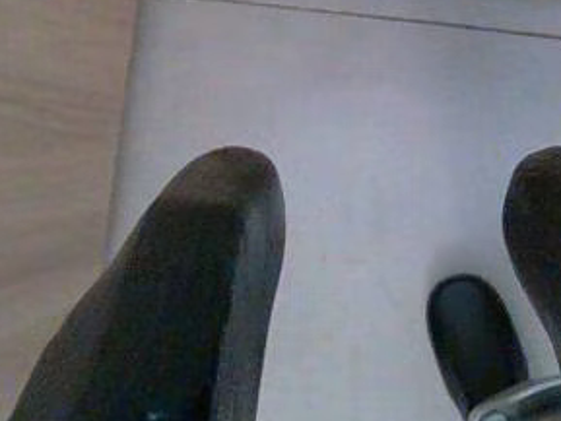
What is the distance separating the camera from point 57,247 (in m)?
0.601

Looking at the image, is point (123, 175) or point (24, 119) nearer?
point (24, 119)

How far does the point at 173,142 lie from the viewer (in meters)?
0.713

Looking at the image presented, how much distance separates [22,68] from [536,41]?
1.335ft

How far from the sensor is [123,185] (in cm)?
72.3

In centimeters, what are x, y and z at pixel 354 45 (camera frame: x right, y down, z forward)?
(6.4, -14.4, 67.4)

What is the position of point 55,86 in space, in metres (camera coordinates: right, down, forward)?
(-0.154, -0.086, 0.550)

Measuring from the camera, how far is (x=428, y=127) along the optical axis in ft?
2.196

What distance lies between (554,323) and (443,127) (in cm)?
59.4

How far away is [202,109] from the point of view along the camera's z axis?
27.75 inches

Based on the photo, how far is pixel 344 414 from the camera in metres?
0.707

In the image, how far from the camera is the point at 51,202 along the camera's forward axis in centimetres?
58.1

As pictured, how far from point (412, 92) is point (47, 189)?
1.002 feet

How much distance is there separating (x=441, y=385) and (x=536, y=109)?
25.1cm

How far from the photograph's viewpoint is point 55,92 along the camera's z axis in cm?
55.2

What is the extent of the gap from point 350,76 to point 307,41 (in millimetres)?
49

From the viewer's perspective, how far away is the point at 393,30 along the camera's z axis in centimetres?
66.6

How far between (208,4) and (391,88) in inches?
7.01

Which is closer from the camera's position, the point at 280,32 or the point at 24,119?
the point at 24,119

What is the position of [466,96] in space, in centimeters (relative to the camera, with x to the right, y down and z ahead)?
(15.9, -9.8, 66.0)
